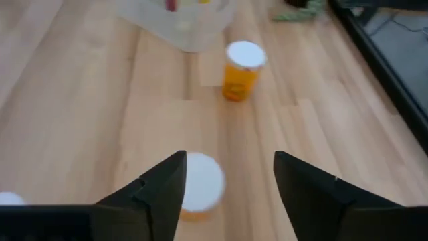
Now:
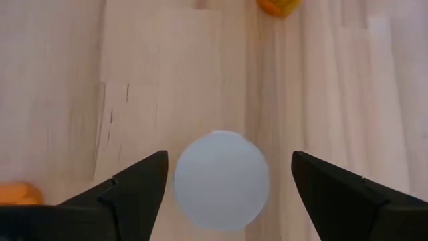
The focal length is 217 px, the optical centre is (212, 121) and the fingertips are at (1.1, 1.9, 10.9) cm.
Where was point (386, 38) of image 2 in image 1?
[311, 111]
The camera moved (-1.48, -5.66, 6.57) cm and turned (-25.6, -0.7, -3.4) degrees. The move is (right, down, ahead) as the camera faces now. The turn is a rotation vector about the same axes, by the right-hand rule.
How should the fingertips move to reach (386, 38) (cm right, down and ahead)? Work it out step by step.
In image 1: (311, 111)
Lens distortion: small
Corrected for the turn = (311, 111) rotated by (25.6, 0.7, 3.4) degrees = (331, 11)
Disparity in x = 331 - 386 = -55 px
Pixels from centre = 331 - 212 = 119 px
Depth = (focal length * move right - pixels from centre * move ahead) / disparity = (217 * (-1.48) - 119 * 6.57) / (-55) = (-321.16 - 781.83) / (-55) = -1102.99 / (-55) = 20.1 cm
Right of the camera: about 16.3 cm
Down from the camera: about -7.8 cm
Offset = (right, down, depth) - fingertips = (16.3, -7.8, 20.1) - (1.1, 1.9, 10.9) = (15.2, -9.7, 9.2) cm
Between the fingers? no
